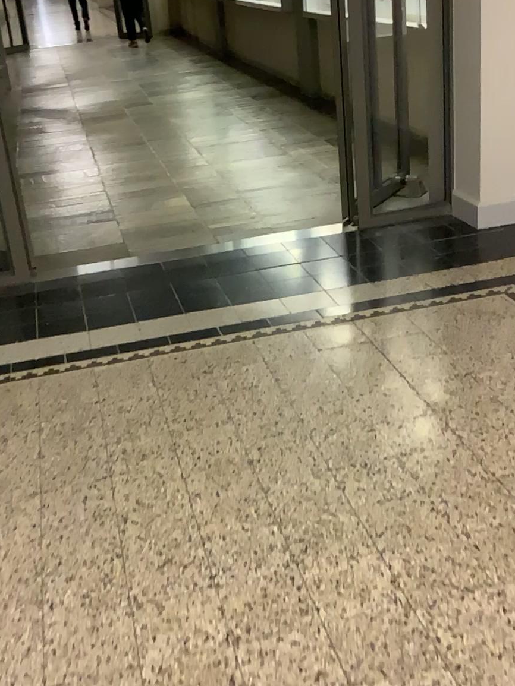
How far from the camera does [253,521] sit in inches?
97.1

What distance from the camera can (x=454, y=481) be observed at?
2562mm

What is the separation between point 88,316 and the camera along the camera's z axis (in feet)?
13.2

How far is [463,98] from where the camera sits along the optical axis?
14.6 ft

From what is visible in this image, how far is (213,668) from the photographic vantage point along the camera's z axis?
6.46 ft

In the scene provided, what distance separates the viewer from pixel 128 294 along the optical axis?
421 cm

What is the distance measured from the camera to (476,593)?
83.6 inches

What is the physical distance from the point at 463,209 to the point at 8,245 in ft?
7.26

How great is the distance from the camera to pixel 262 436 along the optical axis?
2.90 metres

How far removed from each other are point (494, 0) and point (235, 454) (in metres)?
2.63

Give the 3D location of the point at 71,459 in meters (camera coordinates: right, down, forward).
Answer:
(-0.57, 0.35, 2.89)

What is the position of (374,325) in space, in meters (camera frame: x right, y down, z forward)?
(0.44, -0.07, 3.61)

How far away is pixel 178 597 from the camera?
220 cm

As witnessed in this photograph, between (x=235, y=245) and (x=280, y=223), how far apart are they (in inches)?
14.9

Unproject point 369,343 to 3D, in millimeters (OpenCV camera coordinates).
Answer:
(409, 2, 3469)
